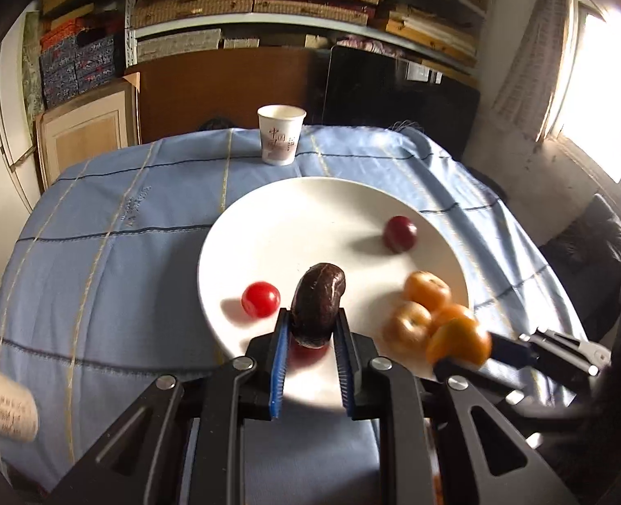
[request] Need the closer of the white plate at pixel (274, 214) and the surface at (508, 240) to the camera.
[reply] The white plate at pixel (274, 214)
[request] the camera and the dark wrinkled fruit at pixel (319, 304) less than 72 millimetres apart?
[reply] No
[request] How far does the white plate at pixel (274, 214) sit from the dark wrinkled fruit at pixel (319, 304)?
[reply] 181 millimetres
